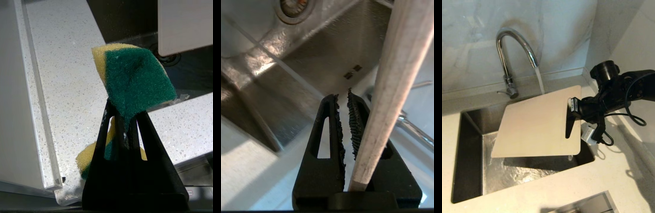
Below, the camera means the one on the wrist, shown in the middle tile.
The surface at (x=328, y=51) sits 49.5cm from the camera.
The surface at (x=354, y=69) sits 46.5cm from the camera.
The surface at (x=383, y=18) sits 52.8cm from the camera.
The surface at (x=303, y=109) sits 43.3cm from the camera.
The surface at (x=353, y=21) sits 53.2cm from the camera.
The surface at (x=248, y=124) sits 37.3cm from the camera.
